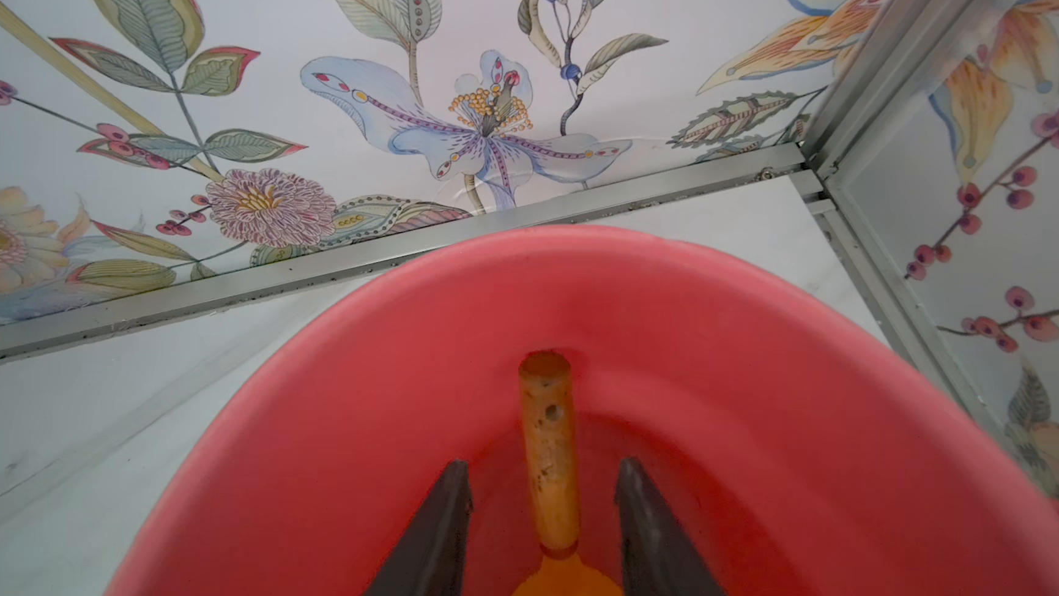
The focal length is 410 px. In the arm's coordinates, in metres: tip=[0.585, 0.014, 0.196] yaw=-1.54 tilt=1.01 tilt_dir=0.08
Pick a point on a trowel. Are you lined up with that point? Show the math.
Trowel: pixel (549, 448)
Where the gripper would land if lowered straight down: (558, 501)
Error right in the image ~ -0.002 m
Error up in the image ~ 0.017 m
Image right, in the arm's axes = (cos(yaw), sin(yaw)) = (cos(-1.54), sin(-1.54)) = (0.031, -1.000)
Image up, in the arm's axes = (-sin(yaw), cos(yaw)) = (1.000, 0.031)
Move = error right * image right + error up * image up = -0.002 * (0.031, -1.000) + 0.017 * (1.000, 0.031) = (0.017, 0.003) m
Goal = tip + move = (0.585, 0.014) + (0.017, 0.003) = (0.602, 0.017) m
Distance to move = sqrt(0.017**2 + 0.003**2) = 0.017 m
Lined up (within 0.02 m)? 0.017 < 0.02, so yes
